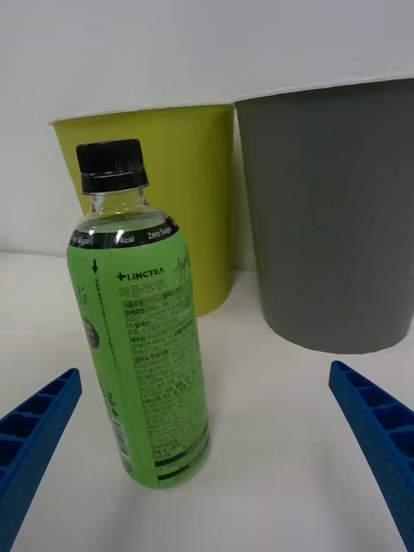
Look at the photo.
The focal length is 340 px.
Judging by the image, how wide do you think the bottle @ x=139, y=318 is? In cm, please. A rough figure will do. about 6 cm
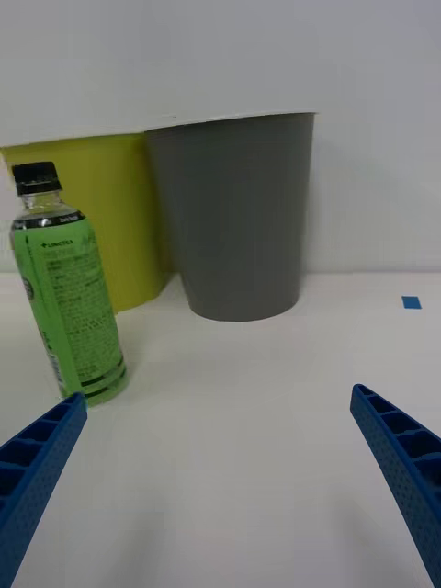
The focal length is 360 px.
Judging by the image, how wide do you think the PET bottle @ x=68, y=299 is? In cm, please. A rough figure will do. about 6 cm
